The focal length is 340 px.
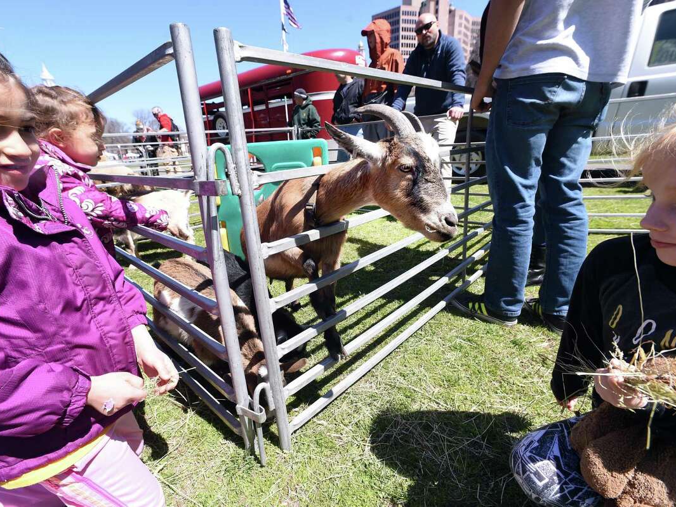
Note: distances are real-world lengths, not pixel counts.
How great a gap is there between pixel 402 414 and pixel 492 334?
1.23 meters

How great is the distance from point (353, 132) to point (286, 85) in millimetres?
7567

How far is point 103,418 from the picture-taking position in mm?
1184

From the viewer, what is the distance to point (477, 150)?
3.62 m

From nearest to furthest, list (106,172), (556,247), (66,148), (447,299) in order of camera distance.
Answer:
(66,148) < (556,247) < (447,299) < (106,172)

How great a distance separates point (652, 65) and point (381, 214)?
22.5 ft

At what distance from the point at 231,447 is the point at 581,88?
10.5 feet

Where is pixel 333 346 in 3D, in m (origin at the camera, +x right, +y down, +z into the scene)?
(-0.04, 0.65, 2.40)

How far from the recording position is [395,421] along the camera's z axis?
7.08 feet

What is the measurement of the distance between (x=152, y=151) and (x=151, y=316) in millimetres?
12339

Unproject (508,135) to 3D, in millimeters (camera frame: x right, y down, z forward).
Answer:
(1207, -841, 2500)

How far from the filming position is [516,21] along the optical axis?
2.28 m

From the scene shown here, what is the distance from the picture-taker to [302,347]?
274 centimetres

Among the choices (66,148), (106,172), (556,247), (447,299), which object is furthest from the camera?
(106,172)

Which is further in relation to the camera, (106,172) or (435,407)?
(106,172)

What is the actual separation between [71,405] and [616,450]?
167cm

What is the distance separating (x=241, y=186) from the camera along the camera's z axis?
4.71 ft

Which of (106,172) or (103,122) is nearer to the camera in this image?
(103,122)

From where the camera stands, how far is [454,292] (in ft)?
11.5

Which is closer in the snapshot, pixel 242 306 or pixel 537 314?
pixel 242 306

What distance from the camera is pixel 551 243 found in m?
2.71

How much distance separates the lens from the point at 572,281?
2.69m

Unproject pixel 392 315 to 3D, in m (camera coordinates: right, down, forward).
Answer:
(0.42, 0.47, 2.66)
